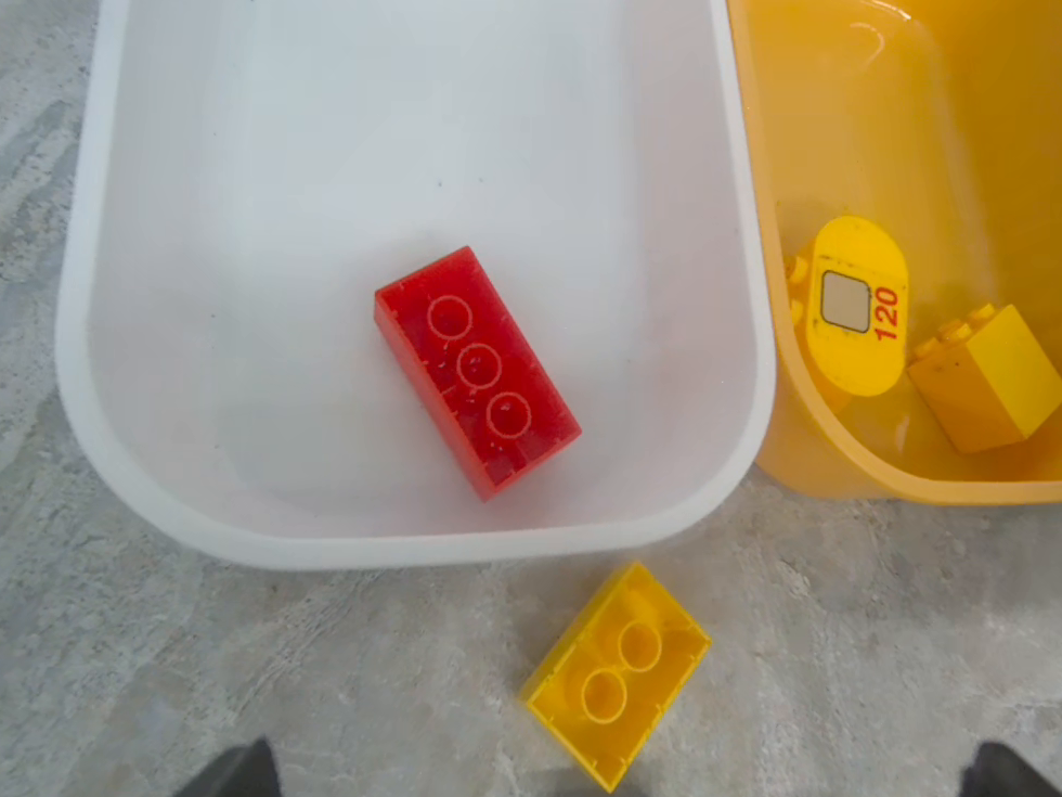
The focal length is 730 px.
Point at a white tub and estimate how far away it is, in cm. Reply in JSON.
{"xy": [413, 58], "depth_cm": 26.0}
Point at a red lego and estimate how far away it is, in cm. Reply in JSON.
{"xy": [478, 378], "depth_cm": 21.9}
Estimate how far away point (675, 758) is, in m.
0.22
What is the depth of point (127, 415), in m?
0.15
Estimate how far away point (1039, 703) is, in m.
0.27
